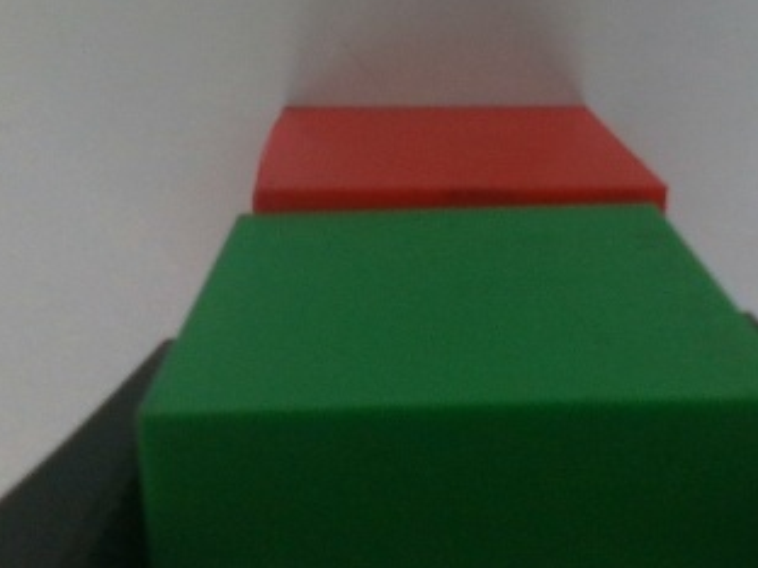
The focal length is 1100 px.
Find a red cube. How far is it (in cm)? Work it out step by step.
Location: (455, 161)
Edge pixels: (260, 159), (632, 154)
Apparent span = sqrt((632 - 260)^2 + (159 - 154)^2) = 372 px
Real span: about 5.0 cm
Distance = focal length * real span / apparent span = 1100 * 5.0 / 372 = 14.8 cm
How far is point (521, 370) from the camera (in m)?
0.09
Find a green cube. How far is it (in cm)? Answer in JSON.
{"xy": [470, 372], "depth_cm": 8.7}
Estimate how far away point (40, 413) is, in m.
0.18
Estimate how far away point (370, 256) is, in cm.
11.3
